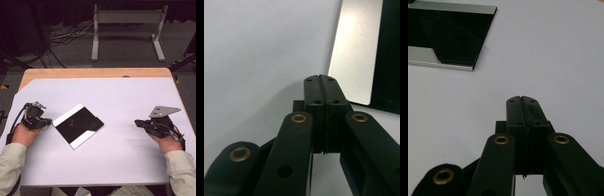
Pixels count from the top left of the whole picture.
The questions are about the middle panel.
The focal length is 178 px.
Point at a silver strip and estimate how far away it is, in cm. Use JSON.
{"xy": [355, 49], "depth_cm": 12.2}
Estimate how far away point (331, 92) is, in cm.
8.7
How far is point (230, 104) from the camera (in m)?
0.105
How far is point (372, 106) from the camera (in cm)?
11.2
